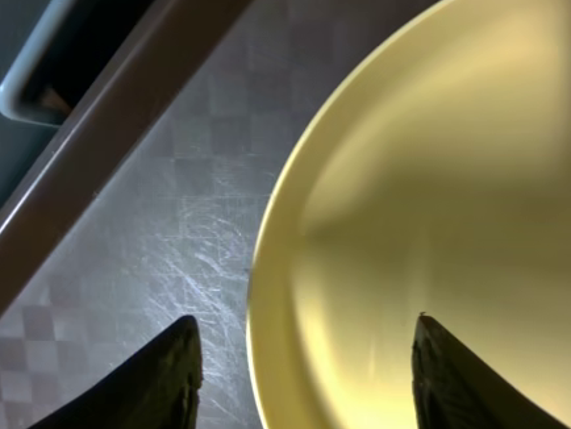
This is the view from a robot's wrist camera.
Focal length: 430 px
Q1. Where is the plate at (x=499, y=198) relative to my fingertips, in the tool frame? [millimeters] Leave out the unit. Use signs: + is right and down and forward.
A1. +53, -23, +33

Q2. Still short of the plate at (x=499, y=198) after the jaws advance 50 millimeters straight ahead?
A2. no

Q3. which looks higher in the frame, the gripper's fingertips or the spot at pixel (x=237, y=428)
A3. the gripper's fingertips

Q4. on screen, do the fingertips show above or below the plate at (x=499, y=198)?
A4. below

